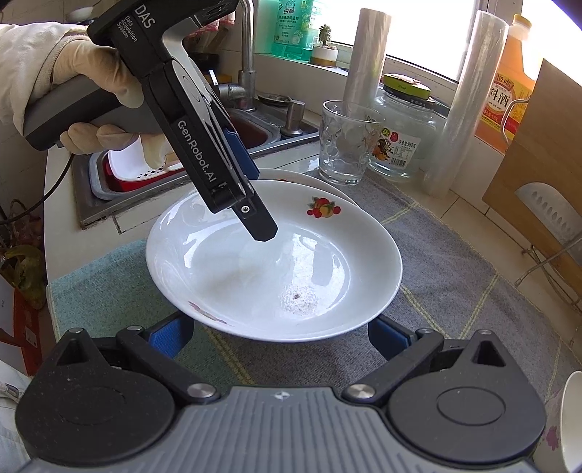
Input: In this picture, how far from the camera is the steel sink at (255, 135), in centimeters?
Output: roughly 45.4 cm
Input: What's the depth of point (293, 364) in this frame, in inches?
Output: roughly 7.1 in
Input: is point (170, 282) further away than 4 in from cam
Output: yep
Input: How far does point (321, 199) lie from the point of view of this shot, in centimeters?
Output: roughly 20.1 cm
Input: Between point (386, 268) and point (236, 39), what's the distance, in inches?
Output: roughly 31.3 in
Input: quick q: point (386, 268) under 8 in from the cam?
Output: yep
